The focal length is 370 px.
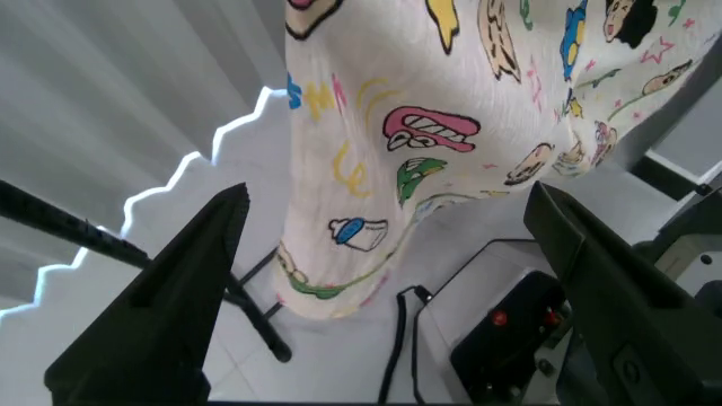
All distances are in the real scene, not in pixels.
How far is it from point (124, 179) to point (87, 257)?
0.974 ft

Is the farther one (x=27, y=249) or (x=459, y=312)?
(x=27, y=249)

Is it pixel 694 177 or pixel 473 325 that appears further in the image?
pixel 694 177

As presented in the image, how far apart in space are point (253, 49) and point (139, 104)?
0.393 m

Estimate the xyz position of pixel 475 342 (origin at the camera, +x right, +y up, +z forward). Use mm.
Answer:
(232, -275, 730)

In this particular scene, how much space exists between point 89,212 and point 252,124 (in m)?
0.594

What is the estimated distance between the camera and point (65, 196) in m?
1.066

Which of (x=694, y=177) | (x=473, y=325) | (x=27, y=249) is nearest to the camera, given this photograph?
(x=473, y=325)

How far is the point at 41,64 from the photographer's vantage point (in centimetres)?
84.6

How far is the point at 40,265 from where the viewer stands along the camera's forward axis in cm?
114.7

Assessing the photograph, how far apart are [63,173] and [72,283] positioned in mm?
389

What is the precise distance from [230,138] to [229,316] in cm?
64.5

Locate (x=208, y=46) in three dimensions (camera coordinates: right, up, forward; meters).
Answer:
(-0.448, 0.470, 1.087)

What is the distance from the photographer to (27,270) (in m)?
1.141

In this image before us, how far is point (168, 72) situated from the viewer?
1.063 meters

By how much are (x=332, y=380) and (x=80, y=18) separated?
1062 millimetres

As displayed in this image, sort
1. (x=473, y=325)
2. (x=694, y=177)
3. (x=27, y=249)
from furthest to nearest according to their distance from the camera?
(x=27, y=249) > (x=694, y=177) > (x=473, y=325)

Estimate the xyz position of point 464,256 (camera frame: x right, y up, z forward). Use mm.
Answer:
(296, -146, 1032)

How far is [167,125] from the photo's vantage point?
1158mm

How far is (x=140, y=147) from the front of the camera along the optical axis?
114.2 cm

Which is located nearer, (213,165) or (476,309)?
(476,309)

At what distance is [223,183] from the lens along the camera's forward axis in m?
1.268

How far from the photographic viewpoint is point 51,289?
118.7cm
